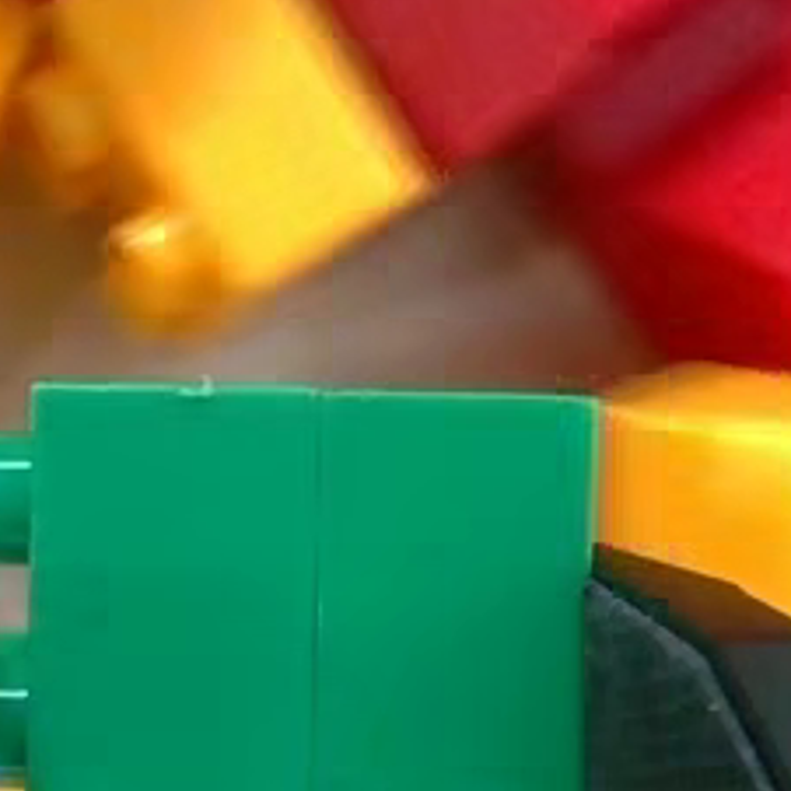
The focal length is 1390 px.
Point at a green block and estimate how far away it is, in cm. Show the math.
Pixel: (456, 495)
Edges: (321, 624), (579, 631)
Span in the image = sqrt((579 - 321)^2 + (631 - 624)^2) = 258 px
Real span: about 1.8 cm
Distance = focal length * real span / span in the image = 1390 * 1.8 / 258 = 9.7 cm
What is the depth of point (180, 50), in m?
0.11
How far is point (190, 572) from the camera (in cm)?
9.3
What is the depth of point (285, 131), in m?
0.11
